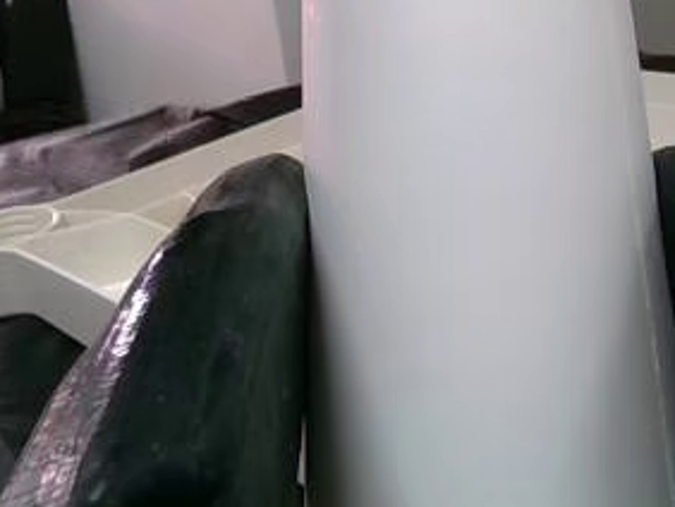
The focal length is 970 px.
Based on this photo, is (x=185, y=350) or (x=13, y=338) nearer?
(x=185, y=350)

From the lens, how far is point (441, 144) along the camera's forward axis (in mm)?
81

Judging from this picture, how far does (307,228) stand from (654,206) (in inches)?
1.21

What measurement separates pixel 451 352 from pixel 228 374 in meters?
0.020

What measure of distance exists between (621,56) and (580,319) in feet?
0.083

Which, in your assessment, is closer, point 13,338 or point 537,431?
point 537,431

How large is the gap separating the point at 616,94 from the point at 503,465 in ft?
0.110

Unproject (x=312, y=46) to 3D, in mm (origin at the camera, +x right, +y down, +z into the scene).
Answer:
(-2, -20, 92)

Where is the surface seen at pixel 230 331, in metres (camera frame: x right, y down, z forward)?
(-0.007, 0.005, 0.067)

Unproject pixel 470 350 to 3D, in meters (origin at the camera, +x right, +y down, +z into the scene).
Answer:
(0.010, 0.007, 0.077)

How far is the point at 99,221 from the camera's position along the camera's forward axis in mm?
403

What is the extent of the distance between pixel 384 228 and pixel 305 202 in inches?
0.42

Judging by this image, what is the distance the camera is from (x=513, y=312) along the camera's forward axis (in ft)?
0.253

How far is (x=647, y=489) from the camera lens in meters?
0.077

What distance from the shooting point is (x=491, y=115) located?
81mm

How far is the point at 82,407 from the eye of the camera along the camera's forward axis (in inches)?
2.52

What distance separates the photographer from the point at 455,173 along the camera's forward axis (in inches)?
3.17

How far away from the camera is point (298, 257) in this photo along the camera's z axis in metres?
0.082

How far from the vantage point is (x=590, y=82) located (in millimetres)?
83

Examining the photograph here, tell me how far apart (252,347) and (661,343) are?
0.115ft
